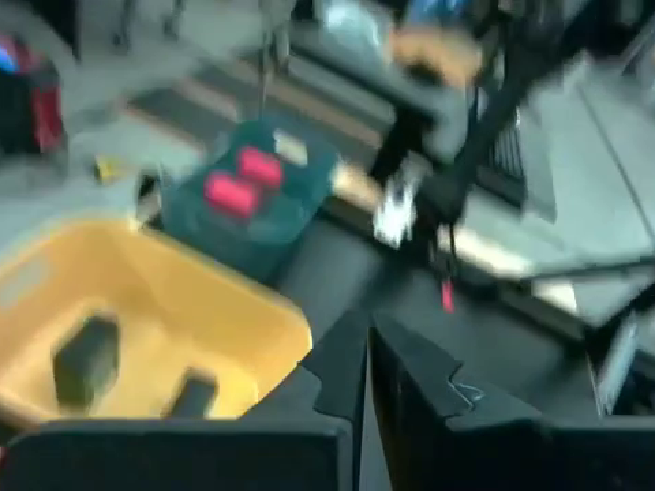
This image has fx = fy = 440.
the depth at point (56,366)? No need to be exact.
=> 0.37m
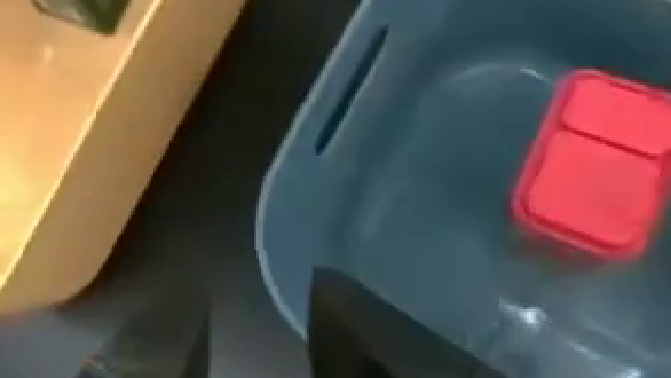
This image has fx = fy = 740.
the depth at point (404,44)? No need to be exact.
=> 0.33m
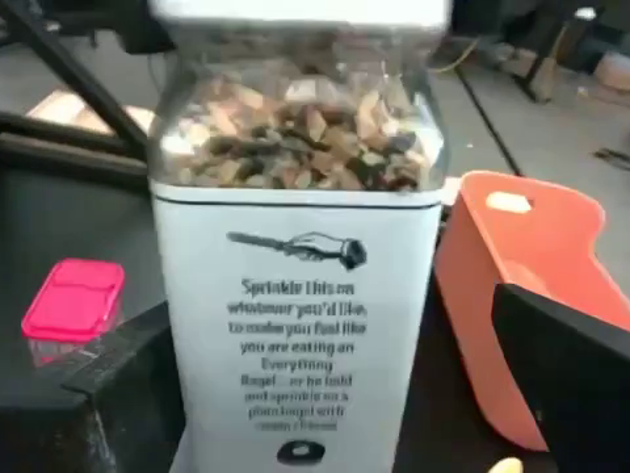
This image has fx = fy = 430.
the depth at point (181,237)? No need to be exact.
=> 0.06m
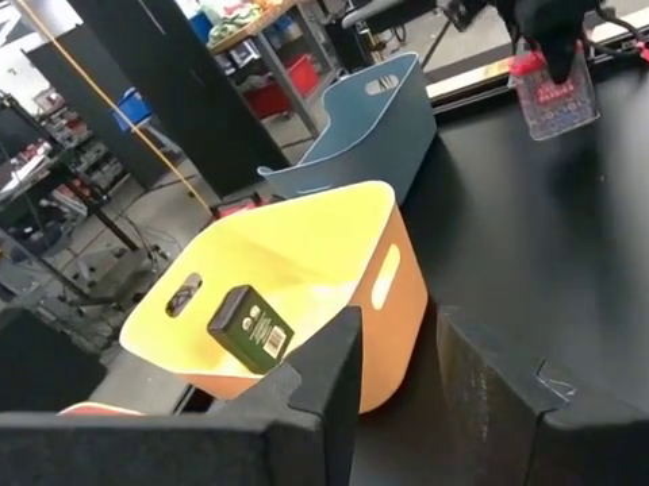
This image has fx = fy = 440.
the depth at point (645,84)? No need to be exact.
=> 0.48m
